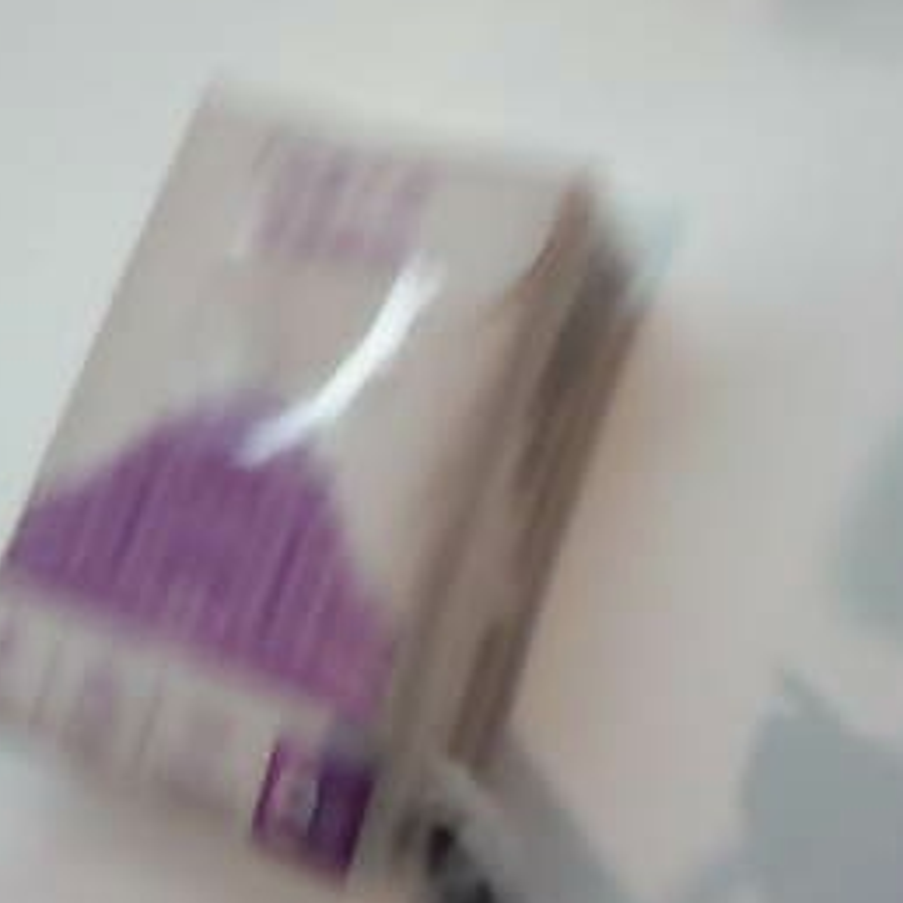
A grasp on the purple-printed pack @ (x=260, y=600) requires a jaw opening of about 6cm.
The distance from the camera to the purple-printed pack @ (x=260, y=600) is 16cm.
